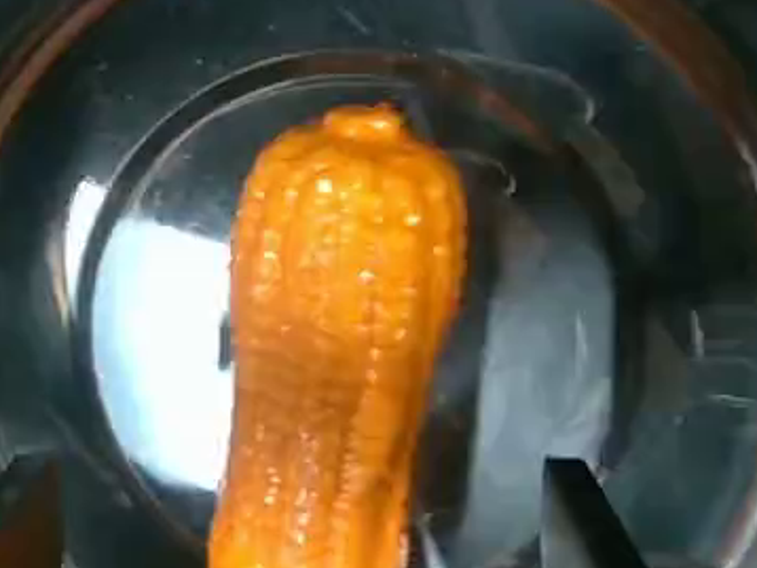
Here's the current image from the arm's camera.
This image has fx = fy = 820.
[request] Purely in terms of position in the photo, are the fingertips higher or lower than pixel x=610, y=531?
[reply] higher
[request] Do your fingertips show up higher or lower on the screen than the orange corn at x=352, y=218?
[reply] lower
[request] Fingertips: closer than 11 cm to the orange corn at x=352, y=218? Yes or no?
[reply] yes
